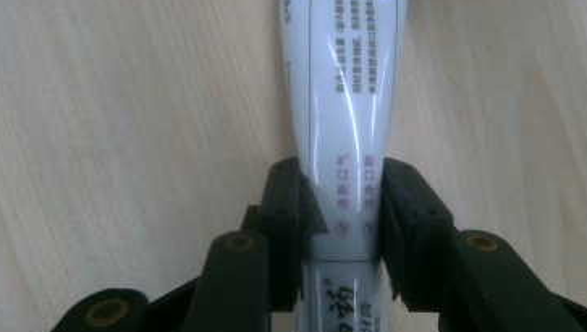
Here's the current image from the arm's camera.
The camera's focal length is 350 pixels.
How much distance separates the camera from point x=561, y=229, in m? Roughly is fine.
0.13 m
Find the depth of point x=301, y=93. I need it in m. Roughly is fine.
0.08 m
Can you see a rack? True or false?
false
